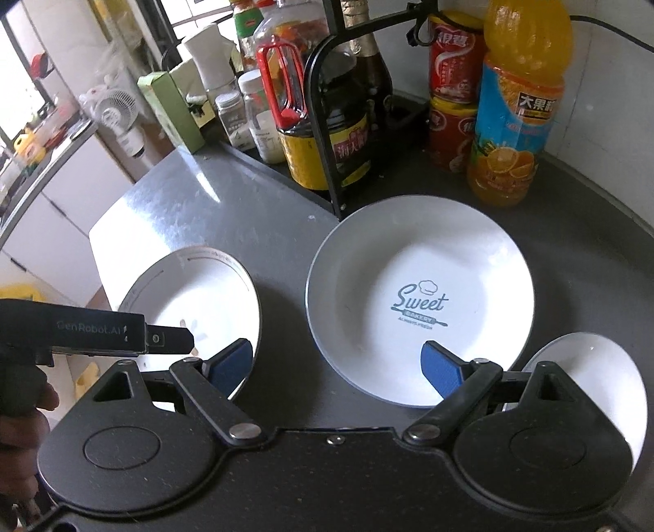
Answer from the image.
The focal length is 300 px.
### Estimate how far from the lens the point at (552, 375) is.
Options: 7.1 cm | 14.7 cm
7.1 cm

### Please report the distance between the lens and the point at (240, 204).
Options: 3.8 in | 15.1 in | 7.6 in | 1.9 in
15.1 in

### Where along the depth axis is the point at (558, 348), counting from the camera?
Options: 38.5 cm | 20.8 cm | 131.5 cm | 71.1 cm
20.8 cm

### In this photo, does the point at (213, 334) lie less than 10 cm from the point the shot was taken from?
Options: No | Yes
No

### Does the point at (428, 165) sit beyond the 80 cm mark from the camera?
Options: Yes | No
No

